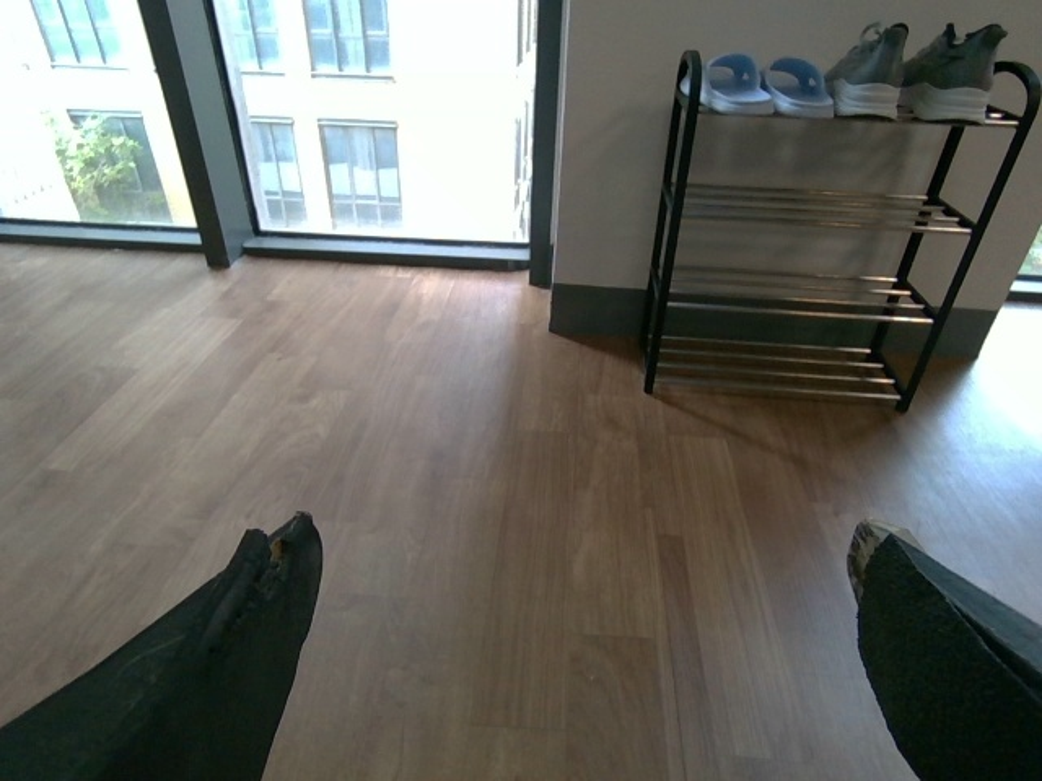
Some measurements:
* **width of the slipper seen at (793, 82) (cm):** 8.5
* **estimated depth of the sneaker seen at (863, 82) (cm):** 89.7
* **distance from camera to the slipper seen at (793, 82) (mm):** 954
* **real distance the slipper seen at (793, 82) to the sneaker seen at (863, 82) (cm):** 9.7
